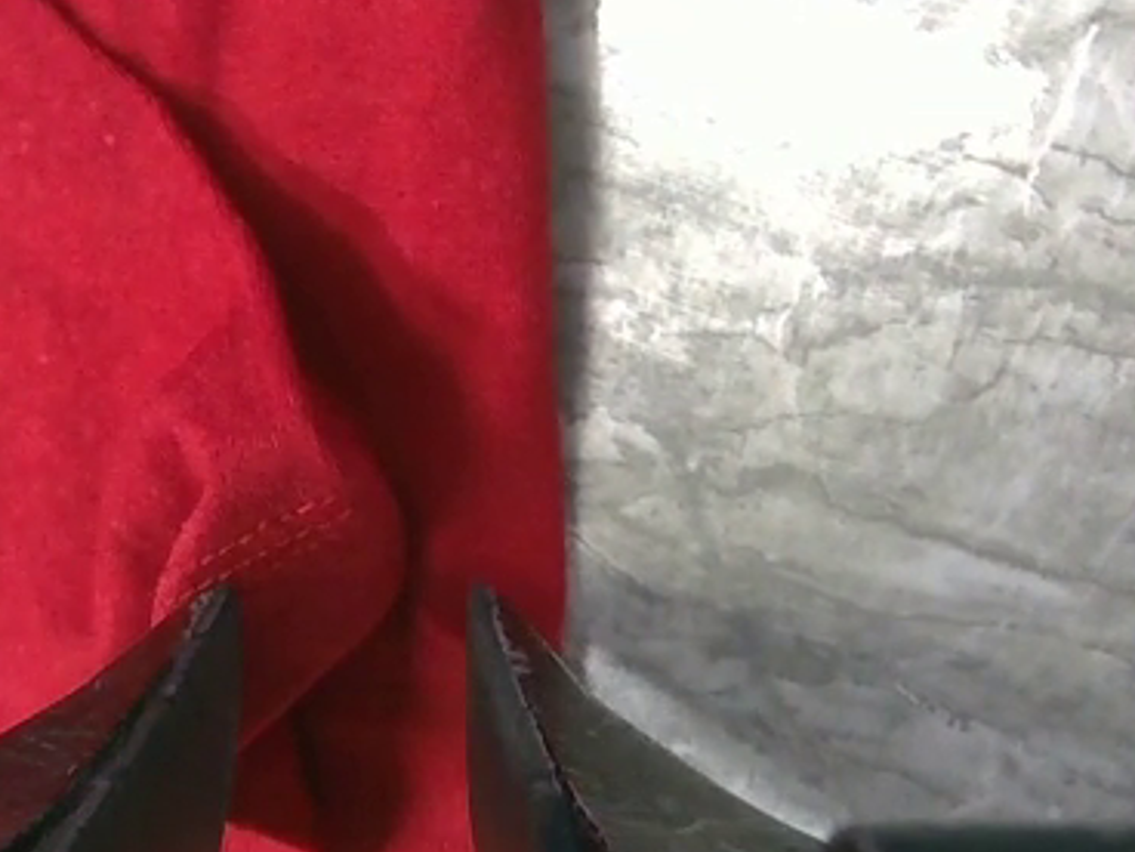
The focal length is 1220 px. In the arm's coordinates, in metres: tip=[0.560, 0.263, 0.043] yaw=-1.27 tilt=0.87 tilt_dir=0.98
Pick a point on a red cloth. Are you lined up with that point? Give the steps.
Red cloth: at (63, 100)
Going straight down, the gripper lands at: (389, 598)
Offset right in the picture ≈ -0.059 m
Offset up in the picture ≈ 0.063 m
Picture right, in the arm's axes = (cos(yaw), sin(yaw)) = (cos(-1.27), sin(-1.27)) = (0.296, -0.955)
Picture up, in the arm's axes = (-sin(yaw), cos(yaw)) = (0.955, 0.296)
Move = offset right × picture right + offset up × picture up = -0.059 × (0.296, -0.955) + 0.063 × (0.955, 0.296) = (0.043, 0.075) m
Goal = tip + move = (0.560, 0.263) + (0.043, 0.075) = (0.603, 0.338) m
Distance to move = √(0.043² + 0.075²) = 0.086 m
Lined up (within 0.02 m)? 0.086 ≥ 0.02, so no
